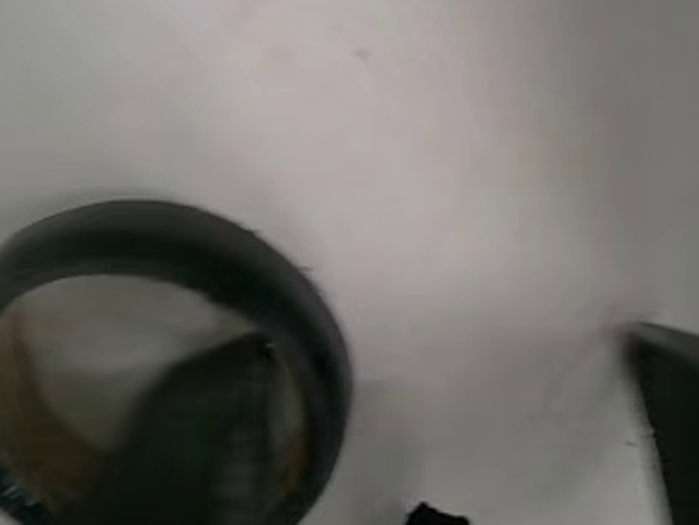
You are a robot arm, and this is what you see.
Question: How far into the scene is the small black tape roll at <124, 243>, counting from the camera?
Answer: 84 mm.

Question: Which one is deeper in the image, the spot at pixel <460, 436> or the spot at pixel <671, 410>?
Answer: The spot at pixel <460, 436>.

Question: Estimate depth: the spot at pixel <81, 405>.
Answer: 93 mm.

